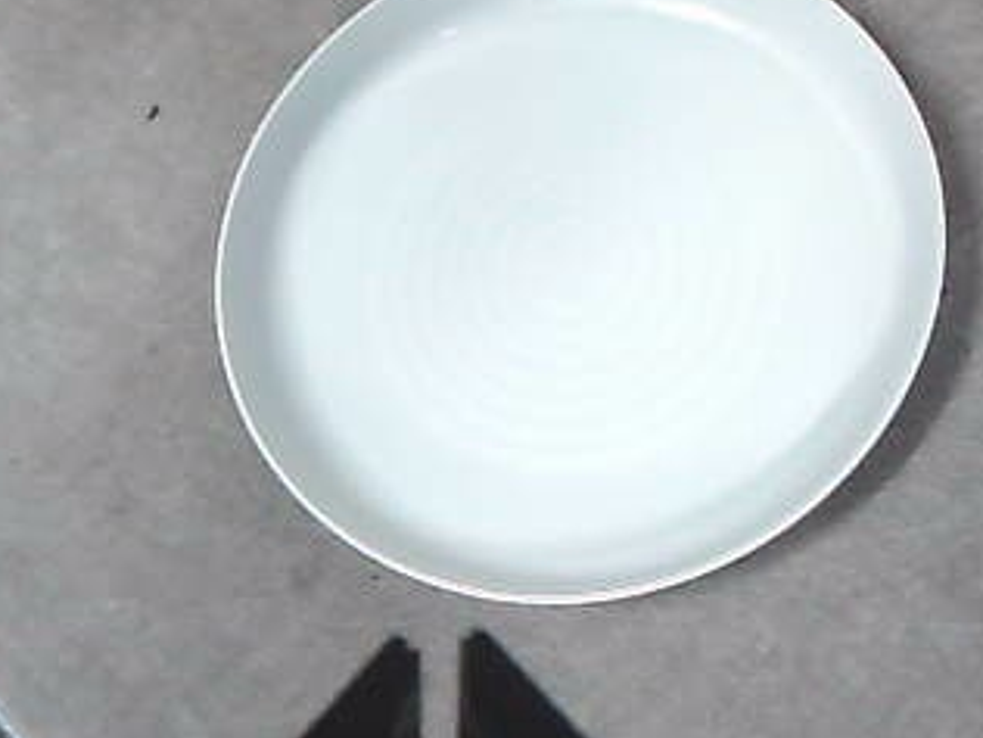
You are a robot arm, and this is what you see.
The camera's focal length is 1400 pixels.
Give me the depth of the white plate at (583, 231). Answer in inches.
14.6 inches
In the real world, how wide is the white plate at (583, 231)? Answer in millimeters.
184 millimeters
